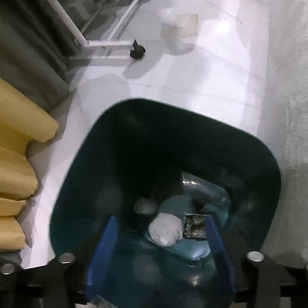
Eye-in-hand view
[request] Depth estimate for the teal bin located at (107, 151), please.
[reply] 0.278 meters.
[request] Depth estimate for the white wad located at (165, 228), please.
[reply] 0.420 meters.
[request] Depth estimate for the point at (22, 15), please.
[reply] 0.437 meters.
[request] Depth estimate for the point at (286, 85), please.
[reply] 0.205 meters.
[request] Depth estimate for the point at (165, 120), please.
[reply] 0.252 meters.
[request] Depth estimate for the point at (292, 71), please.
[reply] 0.188 meters.
